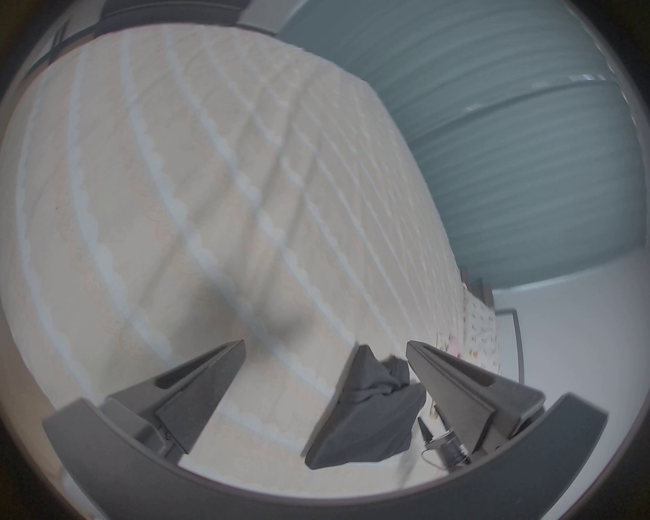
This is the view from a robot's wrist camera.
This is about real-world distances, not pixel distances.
Prompt: Distance from point (404,299) to point (197,207)?
Response: Approx. 412 millimetres

Prompt: what is distance of point (230,181) to the camera
Response: Approx. 164 millimetres

Prompt: Between point (197,207) and point (300,110), how much farther out is the latter?
Response: Approx. 128 millimetres

Prompt: How far is point (365,276) away from point (292,236)?
Response: Approx. 147 millimetres

Prompt: In terms of distance from the camera, by what margin does point (404,299) exceed point (365,276)?
Response: Approx. 89 millimetres

Prompt: please estimate depth for point (305,135)
Response: Approx. 261 millimetres

Prompt: How far does point (292,236) lie from the point of view of this shot?
Response: Approx. 207 millimetres

Prompt: Estimate how far point (230,181) lies from point (300,110) in the physical scene.
Response: Approx. 229 millimetres

